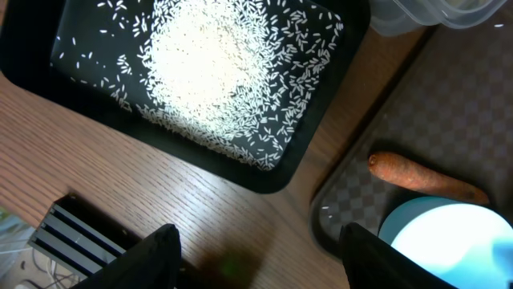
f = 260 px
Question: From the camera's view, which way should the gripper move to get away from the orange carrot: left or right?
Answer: left

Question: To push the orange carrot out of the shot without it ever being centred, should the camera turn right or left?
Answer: left

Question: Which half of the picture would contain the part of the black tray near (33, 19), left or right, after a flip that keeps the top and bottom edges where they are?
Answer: right

